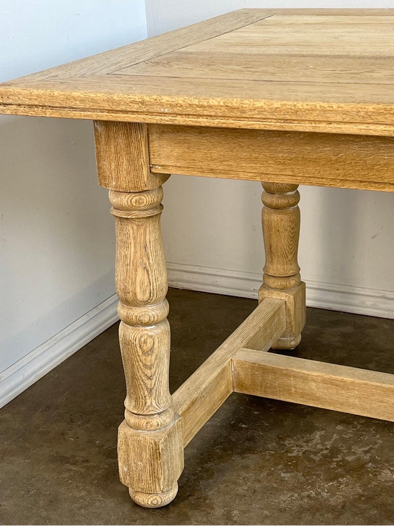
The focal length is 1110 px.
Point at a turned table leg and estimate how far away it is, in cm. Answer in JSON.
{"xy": [141, 316], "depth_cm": 191.0}
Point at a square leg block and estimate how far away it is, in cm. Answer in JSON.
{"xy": [150, 457], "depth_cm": 198.3}
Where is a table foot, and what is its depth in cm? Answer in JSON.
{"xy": [154, 497], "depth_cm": 201.2}
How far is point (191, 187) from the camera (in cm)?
288.8
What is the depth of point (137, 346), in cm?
192.6
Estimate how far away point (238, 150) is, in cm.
174.0
